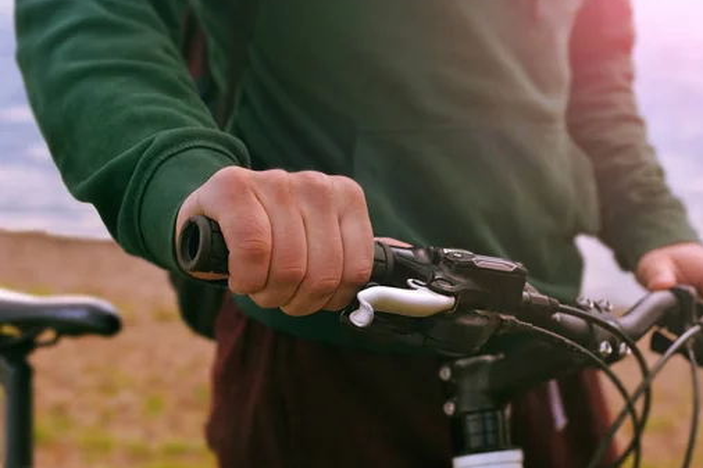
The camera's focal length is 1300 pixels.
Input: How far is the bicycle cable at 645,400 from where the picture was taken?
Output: Approx. 105.6 cm
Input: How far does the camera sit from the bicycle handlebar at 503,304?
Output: Approx. 80.8 cm
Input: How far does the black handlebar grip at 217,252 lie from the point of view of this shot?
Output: Approx. 70.4 cm
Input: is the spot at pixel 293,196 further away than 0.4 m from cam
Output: Yep
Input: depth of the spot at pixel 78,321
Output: Approx. 142.3 cm
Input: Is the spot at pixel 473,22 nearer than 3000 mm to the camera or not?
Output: Yep
